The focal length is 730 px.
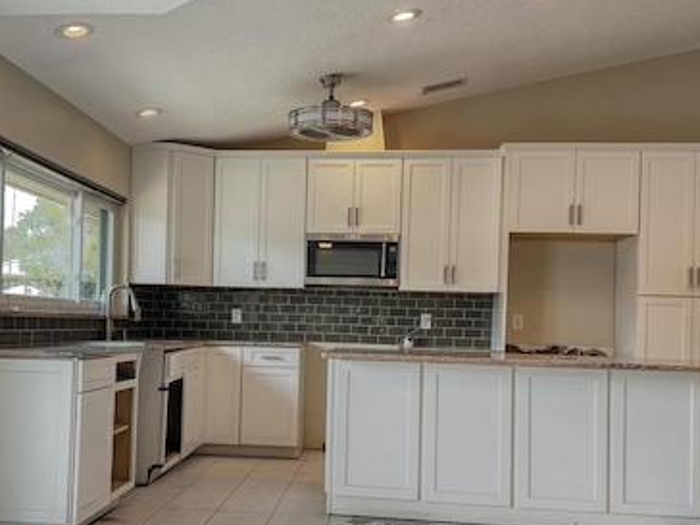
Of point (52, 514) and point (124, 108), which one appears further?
point (124, 108)

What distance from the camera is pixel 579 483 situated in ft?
12.4

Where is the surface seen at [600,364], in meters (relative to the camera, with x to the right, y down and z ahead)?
(1.23, 0.51, 3.74)

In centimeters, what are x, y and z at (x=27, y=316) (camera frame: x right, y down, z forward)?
(-181, 30, 391)

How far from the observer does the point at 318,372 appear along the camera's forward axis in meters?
5.95

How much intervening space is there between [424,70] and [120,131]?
2.21 metres

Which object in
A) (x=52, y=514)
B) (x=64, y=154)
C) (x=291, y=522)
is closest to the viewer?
(x=52, y=514)

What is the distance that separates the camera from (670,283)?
5.56 metres

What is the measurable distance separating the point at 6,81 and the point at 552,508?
3.55m

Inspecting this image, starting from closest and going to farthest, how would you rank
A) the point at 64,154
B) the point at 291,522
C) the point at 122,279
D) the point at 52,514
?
the point at 52,514 → the point at 291,522 → the point at 64,154 → the point at 122,279

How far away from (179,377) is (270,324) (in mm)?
1382

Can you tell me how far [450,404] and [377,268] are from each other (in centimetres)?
206

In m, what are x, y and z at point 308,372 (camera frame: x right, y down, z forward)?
(-0.35, 0.90, 5.94)

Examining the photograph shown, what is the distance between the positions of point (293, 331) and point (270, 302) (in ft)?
1.00

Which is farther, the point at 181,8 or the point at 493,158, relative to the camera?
the point at 493,158

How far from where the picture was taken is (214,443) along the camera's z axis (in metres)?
5.41

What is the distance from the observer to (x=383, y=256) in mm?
5731

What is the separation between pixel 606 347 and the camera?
603 cm

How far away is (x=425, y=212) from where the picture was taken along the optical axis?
5735mm

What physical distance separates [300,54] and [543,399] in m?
2.33

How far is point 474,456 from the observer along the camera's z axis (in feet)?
12.5

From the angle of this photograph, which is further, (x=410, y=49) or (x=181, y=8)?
(x=410, y=49)

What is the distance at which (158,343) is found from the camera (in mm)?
4612
